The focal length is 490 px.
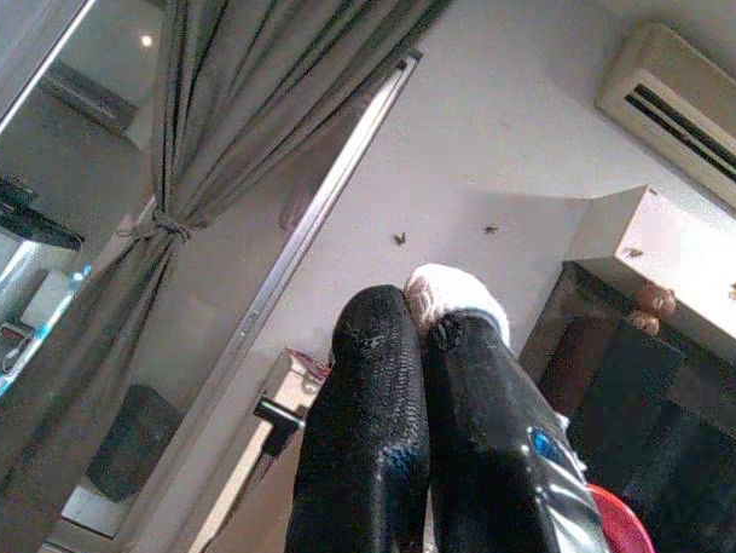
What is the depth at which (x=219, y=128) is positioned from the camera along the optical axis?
1.139 m

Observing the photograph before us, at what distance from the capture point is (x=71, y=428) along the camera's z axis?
111.3cm

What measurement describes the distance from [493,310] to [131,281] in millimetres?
1162

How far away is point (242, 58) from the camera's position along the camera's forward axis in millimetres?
1123

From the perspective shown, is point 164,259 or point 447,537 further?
point 164,259

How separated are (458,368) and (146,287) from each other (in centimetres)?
116.9

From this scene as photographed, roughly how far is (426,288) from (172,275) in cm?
116.0

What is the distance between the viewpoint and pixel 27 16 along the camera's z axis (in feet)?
3.550

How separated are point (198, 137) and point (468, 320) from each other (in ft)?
3.871

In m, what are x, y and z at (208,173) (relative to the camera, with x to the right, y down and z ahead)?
(-0.374, -0.241, 1.150)

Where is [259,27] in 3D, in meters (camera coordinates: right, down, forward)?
(-0.250, -0.574, 1.118)

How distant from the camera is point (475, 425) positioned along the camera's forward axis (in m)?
0.060

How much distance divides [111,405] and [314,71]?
908mm

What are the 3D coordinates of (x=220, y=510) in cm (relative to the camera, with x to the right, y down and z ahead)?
(-31.3, 49.7, 104.3)

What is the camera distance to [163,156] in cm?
110.4

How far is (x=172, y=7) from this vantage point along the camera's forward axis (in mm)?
1066

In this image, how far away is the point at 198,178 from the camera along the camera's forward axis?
1139mm

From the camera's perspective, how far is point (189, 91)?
110.0 cm

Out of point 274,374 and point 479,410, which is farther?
point 274,374

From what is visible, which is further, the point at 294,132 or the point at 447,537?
the point at 294,132
